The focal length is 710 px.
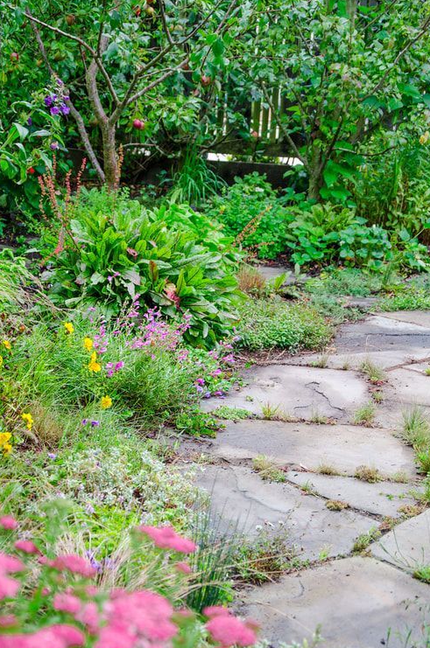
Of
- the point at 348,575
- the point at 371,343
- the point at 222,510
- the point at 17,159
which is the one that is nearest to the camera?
the point at 348,575

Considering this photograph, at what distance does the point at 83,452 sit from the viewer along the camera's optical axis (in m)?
2.54

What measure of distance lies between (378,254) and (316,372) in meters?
2.82

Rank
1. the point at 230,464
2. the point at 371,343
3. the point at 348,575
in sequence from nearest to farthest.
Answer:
the point at 348,575 < the point at 230,464 < the point at 371,343

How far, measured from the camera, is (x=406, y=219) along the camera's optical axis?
22.7 feet

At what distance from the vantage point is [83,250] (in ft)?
14.0

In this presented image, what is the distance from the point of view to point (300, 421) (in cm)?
340

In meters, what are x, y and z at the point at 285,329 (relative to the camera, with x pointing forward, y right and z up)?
(4.68, 0.47, -0.03)

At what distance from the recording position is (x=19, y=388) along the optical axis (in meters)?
2.85

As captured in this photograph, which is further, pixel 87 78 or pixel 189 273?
pixel 87 78

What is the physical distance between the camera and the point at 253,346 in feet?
14.9

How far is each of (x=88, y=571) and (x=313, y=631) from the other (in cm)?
76

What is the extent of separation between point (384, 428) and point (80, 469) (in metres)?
1.55

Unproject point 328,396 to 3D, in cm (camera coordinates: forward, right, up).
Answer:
(373, 60, -38)

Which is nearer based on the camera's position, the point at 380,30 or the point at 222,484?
the point at 222,484

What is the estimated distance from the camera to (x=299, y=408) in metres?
3.56

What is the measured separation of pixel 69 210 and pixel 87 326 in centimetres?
157

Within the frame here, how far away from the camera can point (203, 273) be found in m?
4.59

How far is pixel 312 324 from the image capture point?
4.77 metres

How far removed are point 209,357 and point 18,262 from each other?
1.43 metres

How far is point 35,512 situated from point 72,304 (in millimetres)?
2107

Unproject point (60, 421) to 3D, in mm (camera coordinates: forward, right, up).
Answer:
(2820, -617, -389)

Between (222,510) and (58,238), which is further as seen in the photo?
(58,238)
